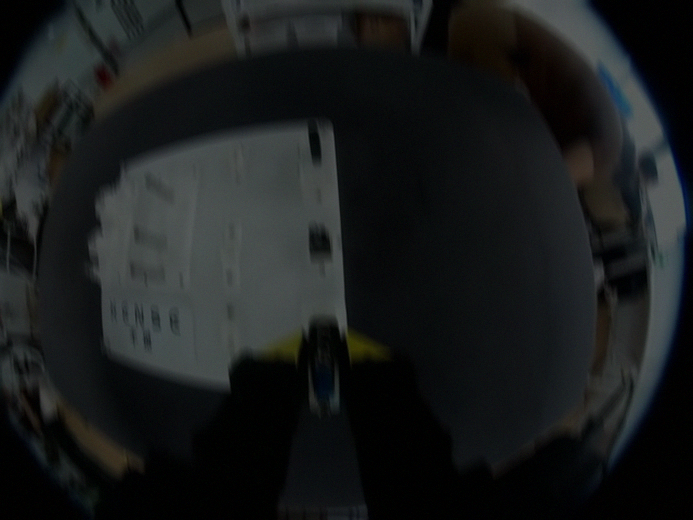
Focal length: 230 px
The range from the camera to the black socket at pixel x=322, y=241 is 17cm.
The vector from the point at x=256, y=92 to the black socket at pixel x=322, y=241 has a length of 23cm.
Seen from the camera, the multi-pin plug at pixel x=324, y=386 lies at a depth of 9cm.
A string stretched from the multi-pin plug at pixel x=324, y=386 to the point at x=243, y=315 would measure 11cm.
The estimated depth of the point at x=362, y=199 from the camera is 21cm.
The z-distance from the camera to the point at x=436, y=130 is 23cm.
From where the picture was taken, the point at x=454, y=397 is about 17cm away.
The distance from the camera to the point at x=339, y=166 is 21cm.
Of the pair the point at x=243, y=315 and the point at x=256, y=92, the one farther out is the point at x=256, y=92.
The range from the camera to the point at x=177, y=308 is 17cm.
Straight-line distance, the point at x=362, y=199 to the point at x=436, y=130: 14cm.
